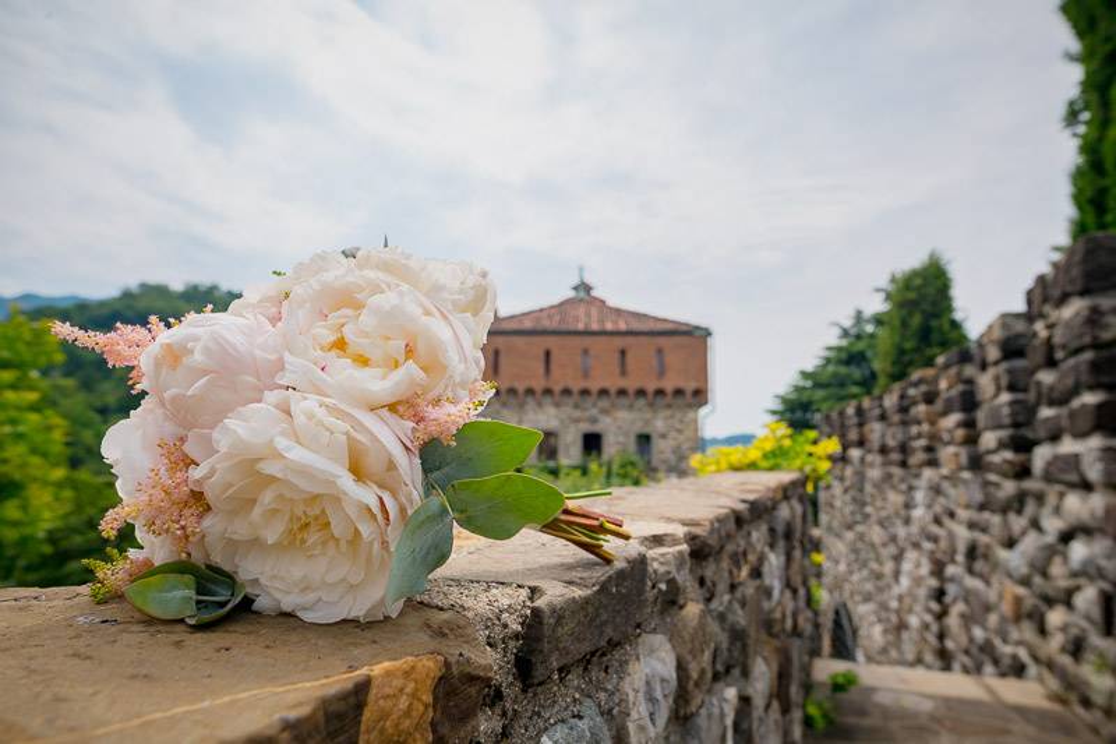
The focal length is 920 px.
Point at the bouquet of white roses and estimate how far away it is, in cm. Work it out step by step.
Position in the image: (317, 445)
Endpoints: (120, 487), (539, 433)
Size in the image = √((539 − 120)² + (487 − 433)²) = 422 px
True size ≈ 26.0 cm
Depth = focal length × true size / size in the image = 920 × 26.0 / 422 = 56.7 cm
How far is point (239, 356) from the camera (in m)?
0.566
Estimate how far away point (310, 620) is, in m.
0.567
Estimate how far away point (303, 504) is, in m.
0.550
